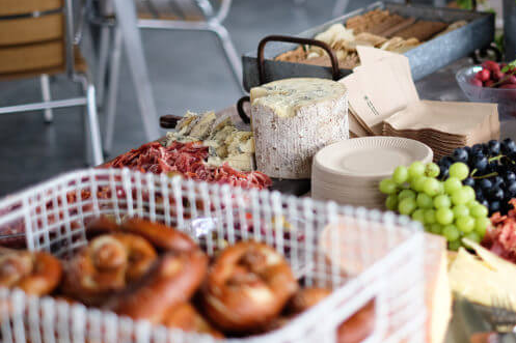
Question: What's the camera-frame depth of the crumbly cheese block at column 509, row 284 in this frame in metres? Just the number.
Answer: 1.57

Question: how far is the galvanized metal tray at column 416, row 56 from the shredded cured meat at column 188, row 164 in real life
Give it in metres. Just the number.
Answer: 0.52

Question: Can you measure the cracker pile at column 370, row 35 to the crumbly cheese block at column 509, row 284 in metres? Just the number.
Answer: 0.83

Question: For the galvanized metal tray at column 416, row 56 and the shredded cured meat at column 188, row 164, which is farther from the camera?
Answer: galvanized metal tray

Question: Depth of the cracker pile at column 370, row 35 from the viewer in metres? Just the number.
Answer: 2.29

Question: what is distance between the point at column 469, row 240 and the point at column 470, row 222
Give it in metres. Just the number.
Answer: 0.03

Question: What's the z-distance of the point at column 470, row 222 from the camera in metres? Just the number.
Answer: 1.64

